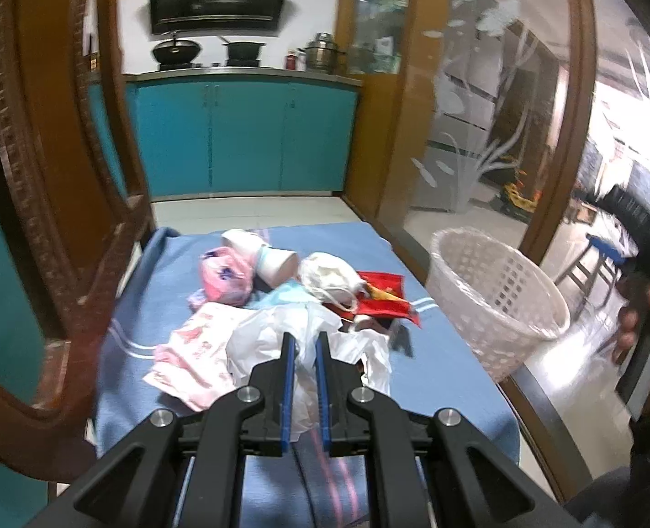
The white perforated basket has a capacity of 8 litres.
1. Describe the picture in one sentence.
A black two-jawed gripper reaches toward a pile of crumpled items on a blue cloth, with a white basket beside it and a kitchen with teal cabinets behind.
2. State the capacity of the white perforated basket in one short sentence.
The basket's capacity is 8 litres.
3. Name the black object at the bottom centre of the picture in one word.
Gripper
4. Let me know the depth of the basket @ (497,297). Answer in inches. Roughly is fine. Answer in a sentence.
Looking through the camera, the basket @ (497,297) is about 20 in away.
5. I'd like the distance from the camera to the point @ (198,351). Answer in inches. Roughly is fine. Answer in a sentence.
The picture puts the point @ (198,351) at a depth of 9 in.
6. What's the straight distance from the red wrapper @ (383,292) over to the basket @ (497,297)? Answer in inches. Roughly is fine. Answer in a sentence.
The Euclidean distance from the red wrapper @ (383,292) to the basket @ (497,297) measures 15 in.
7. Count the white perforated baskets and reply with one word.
One
